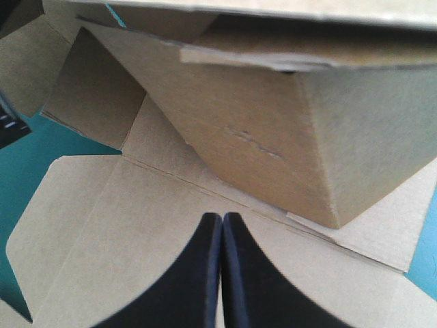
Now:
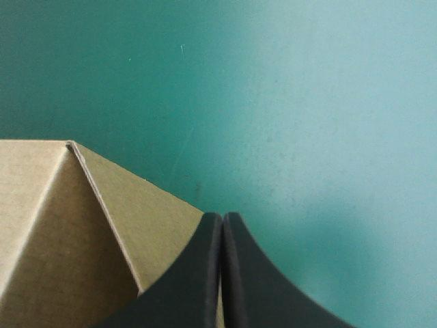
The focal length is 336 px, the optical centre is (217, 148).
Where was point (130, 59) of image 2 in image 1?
out of view
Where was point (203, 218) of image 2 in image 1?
on the gripper
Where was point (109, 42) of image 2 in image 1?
out of view
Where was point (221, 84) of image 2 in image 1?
out of view
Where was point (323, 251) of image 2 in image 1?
out of view
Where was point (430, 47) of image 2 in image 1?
out of view
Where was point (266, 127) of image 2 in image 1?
out of view
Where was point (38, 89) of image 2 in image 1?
out of view
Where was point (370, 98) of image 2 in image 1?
out of view
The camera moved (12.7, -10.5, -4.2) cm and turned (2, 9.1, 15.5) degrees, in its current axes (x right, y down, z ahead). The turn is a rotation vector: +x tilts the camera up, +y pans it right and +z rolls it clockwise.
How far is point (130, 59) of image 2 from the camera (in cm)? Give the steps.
Match in image 1: out of view, so can't triangulate
Depth ≈ 37.1 cm
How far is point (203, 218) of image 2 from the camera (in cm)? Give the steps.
Match in image 1: it moves with the camera, so can't triangulate
Depth ≈ 11.3 cm
